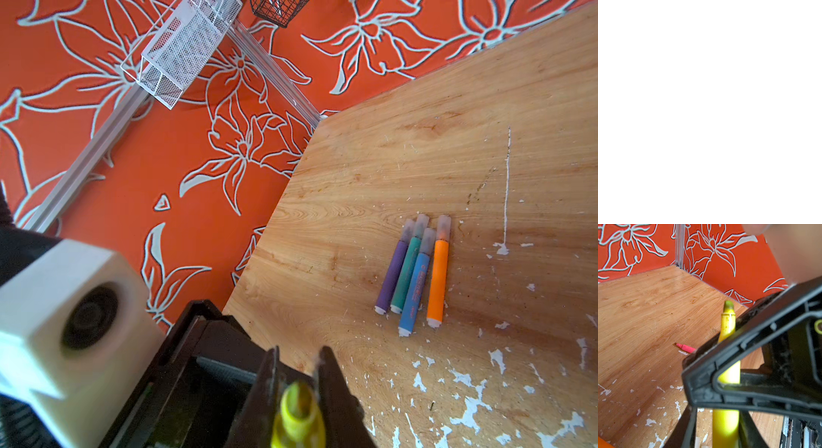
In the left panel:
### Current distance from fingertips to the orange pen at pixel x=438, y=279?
About 10.4 inches.

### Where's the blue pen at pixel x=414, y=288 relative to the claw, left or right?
Right.

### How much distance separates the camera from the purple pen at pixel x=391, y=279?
About 13.4 inches.

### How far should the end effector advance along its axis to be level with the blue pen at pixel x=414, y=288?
About 7.0 inches.

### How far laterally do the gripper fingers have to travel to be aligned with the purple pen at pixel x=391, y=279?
Right: 5.0 inches.

